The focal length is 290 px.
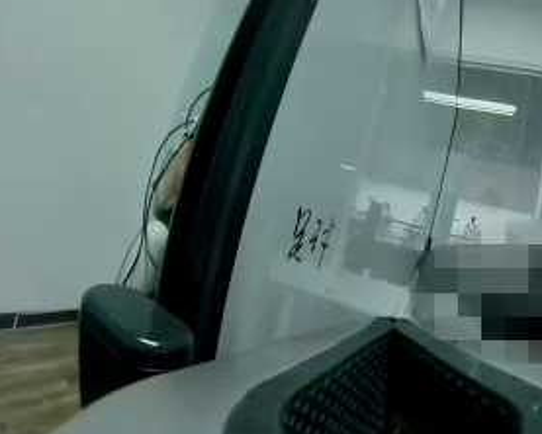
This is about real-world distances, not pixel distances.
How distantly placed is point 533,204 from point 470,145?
552mm

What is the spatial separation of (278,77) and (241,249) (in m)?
0.06

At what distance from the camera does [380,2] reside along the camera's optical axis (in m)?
0.14

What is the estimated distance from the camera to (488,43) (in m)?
1.40

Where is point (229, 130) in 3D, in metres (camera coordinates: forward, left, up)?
(0.087, 0.013, 0.025)

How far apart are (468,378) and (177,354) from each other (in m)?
0.07

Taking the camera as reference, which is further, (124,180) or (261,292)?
(124,180)

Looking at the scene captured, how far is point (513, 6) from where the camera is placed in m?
1.26

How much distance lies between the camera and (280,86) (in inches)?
3.81

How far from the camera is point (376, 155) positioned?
0.21 m

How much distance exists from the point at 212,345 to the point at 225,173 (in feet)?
0.19

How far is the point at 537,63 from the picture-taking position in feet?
3.92

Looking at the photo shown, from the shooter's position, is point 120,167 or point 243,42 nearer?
point 243,42

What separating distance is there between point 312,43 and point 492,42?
2207 millimetres

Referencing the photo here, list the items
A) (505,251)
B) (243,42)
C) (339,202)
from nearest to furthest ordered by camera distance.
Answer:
(243,42) → (505,251) → (339,202)

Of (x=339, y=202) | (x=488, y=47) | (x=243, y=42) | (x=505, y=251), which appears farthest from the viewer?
(x=488, y=47)

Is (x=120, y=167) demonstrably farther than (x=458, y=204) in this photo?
Yes

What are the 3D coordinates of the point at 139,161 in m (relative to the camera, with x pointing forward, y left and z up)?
(1.820, 0.791, 0.309)

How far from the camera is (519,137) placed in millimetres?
1308

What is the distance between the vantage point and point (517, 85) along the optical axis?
1297 mm

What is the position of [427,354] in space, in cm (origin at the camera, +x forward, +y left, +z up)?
(7.8, -4.4, -4.4)

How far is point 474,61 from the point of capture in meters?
1.46

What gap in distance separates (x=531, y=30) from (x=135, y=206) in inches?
106.06
